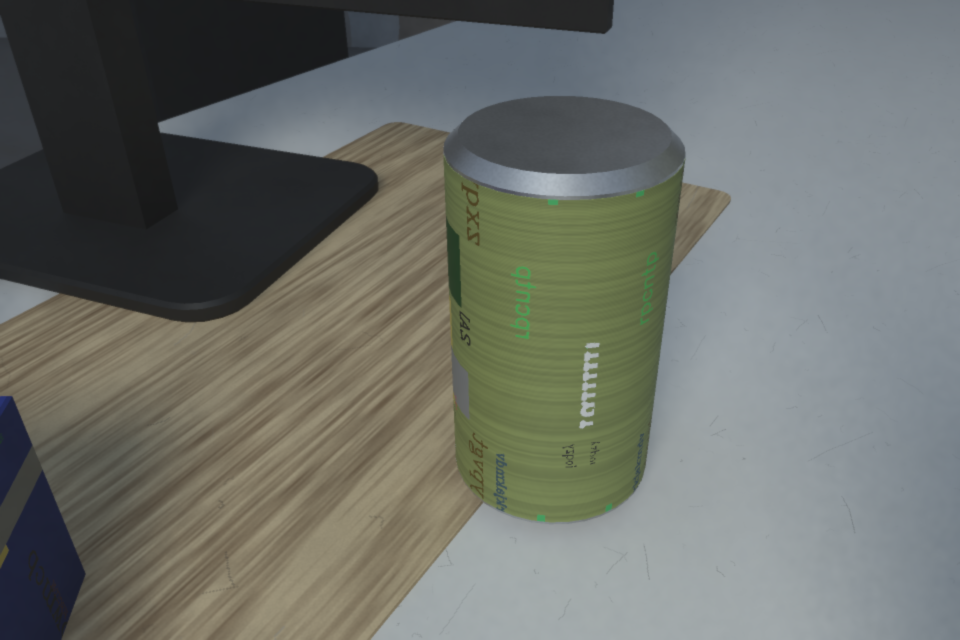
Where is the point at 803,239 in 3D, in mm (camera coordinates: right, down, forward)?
(168, -42, 433)

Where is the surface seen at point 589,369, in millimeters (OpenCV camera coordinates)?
(30, 14, 233)

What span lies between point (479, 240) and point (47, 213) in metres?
0.323

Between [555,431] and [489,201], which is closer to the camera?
[489,201]

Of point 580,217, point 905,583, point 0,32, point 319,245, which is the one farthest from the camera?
point 0,32

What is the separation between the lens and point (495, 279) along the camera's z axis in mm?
223

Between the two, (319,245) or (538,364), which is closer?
(538,364)

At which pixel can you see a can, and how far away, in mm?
(558,299), 219 mm

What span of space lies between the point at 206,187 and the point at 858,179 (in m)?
0.378

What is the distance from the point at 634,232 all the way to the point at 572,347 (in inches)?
1.42

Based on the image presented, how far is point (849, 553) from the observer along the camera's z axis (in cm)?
26.2

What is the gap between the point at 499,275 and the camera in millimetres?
221

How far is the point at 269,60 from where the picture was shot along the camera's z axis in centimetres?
157.3

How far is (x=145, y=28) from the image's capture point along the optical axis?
4.446 feet

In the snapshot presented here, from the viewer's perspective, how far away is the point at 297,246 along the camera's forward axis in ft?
1.353

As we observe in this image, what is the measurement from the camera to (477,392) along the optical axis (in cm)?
25.0

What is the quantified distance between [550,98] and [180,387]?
188 millimetres

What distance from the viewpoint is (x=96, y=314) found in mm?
380
